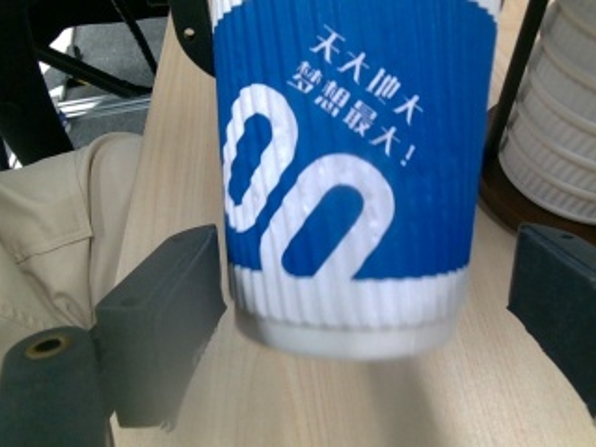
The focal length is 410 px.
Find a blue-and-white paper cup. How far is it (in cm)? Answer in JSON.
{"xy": [354, 77], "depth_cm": 7.3}
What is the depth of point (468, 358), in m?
0.157
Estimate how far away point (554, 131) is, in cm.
15.3
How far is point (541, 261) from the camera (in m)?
0.085
